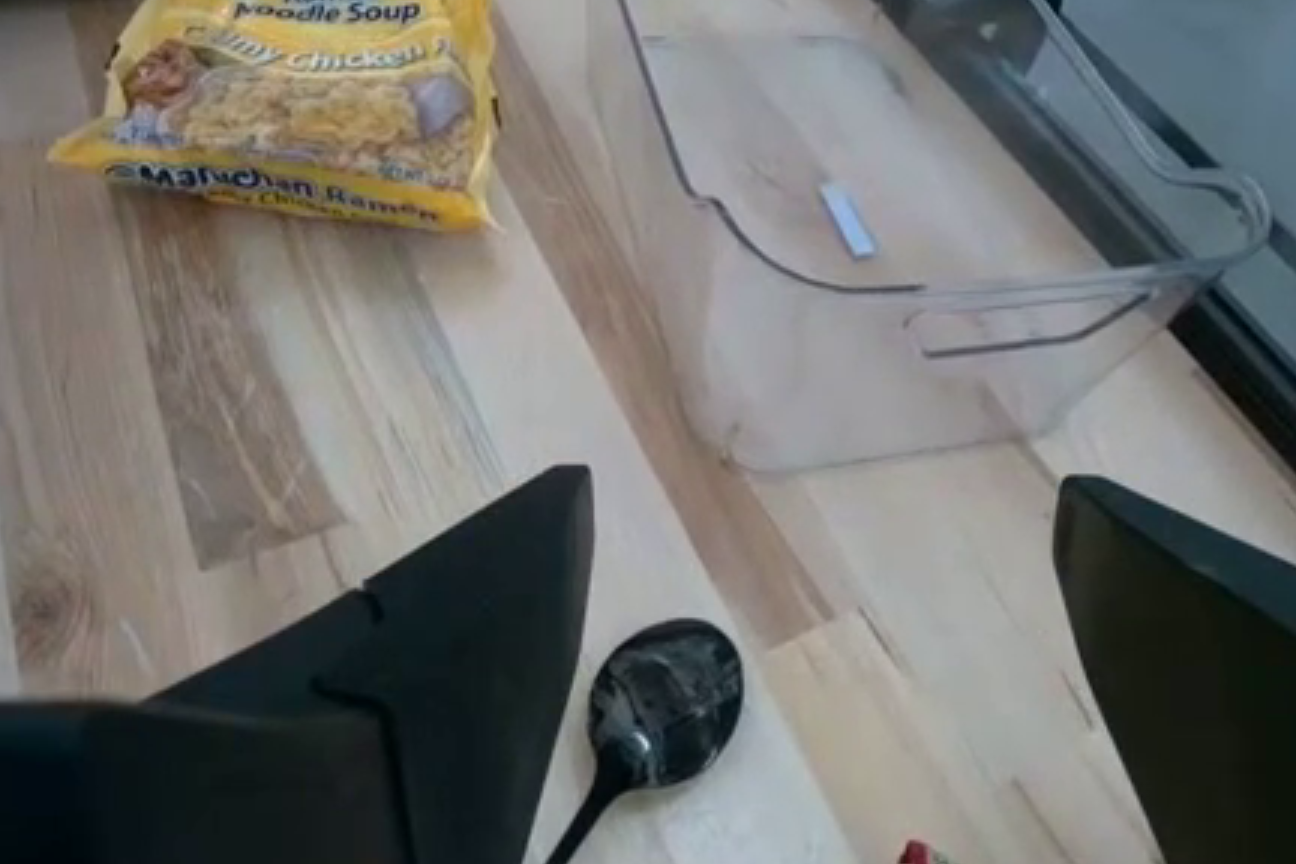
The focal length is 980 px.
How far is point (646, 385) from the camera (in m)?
0.335
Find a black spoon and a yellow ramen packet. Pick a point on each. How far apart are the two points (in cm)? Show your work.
Black spoon: at (667, 688), depth ~ 26.4 cm
Yellow ramen packet: at (301, 100), depth ~ 32.3 cm
Gap in the image plane ~ 21.6 cm
Depth gap = 32.3 - 26.4 = 5.9 cm
Distance = sqrt(gap in the image plane**2 + depth gap**2) = sqrt(21.6**2 + 5.9**2) = 22.4 cm
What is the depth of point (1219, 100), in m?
2.258
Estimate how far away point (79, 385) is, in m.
0.293
